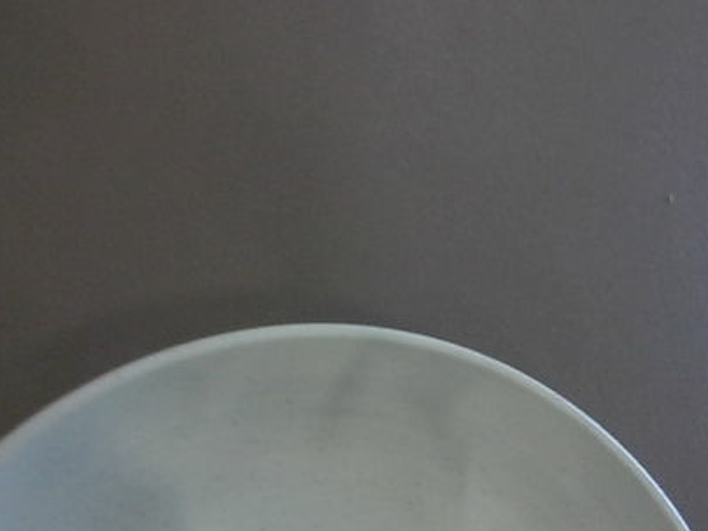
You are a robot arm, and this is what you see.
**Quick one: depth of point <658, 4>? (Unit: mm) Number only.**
243

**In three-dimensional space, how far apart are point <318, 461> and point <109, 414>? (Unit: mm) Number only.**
48

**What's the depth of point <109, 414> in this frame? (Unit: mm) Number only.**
175

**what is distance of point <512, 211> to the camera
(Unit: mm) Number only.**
220

